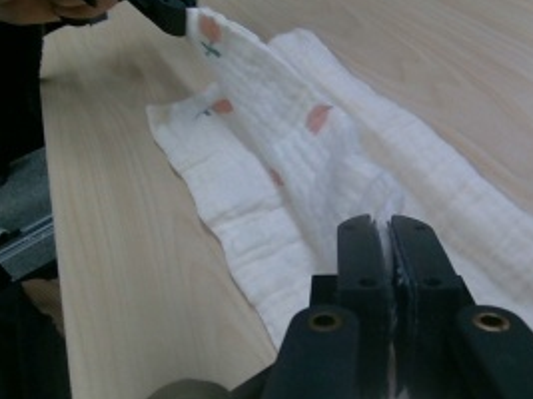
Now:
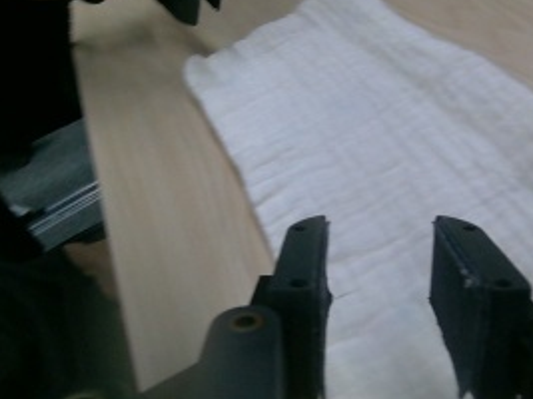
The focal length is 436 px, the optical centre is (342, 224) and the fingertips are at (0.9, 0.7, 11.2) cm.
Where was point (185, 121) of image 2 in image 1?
[143, 164]
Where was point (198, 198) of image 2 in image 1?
[149, 243]
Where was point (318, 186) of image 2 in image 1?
[265, 235]
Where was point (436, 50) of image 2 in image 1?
[374, 107]
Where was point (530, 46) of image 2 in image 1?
[461, 104]
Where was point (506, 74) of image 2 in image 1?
[434, 134]
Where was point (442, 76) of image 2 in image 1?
[378, 133]
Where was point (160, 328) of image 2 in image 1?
[100, 377]
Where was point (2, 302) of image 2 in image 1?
out of view
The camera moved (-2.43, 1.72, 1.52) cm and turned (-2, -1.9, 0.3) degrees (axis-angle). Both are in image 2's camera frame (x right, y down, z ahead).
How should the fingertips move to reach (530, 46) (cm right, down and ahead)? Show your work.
In image 1: (461, 104)
Lens distortion: small
With the camera's turn undone = (461, 104) rotated by (2, 1.9, -0.3) degrees = (477, 86)
Shift in x = 477 - 530 = -53 px
Pixels from centre = 477 - 342 = 135 px
Depth = (focal length * move right - pixels from centre * move ahead) / shift = (436 * (-2.43) - 135 * 1.52) / (-53) = (-1059.48 - 205.2) / (-53) = -1264.68 / (-53) = 23.9 cm
Right of the camera = (x - centre x) * depth / focal length = (530 - 342) * 23.9 / 436 = 10.3 cm
Down from the camera = (y - centre y) * depth / focal length = (46 - 224) * 23.9 / 436 = -9.8 cm
Offset = (right, down, depth) - fingertips = (10.3, -9.8, 23.9) - (0.9, 0.7, 11.2) = (9.4, -10.5, 12.7) cm
Between the fingers? no
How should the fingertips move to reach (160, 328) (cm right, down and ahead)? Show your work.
In image 1: (100, 377)
Lens distortion: small
With the camera's turn undone = (100, 377) rotated by (2, 1.9, -0.3) degrees = (122, 359)
Shift in x = 122 - 160 = -38 px
Pixels from centre = 122 - 342 = -220 px
Depth = (focal length * move right - pixels from centre * move ahead) / shift = (436 * (-2.43) - (-220) * 1.52) / (-38) = (-1059.48 - (-334.4)) / (-38) = -725.08 / (-38) = 19.1 cm
Right of the camera = (x - centre x) * depth / focal length = (160 - 342) * 19.1 / 436 = -8.0 cm
Down from the camera = (y - centre y) * depth / focal length = (328 - 224) * 19.1 / 436 = 4.6 cm
Offset = (right, down, depth) - fingertips = (-8.0, 4.6, 19.1) - (0.9, 0.7, 11.2) = (-8.9, 3.9, 7.9) cm
Between the fingers? no
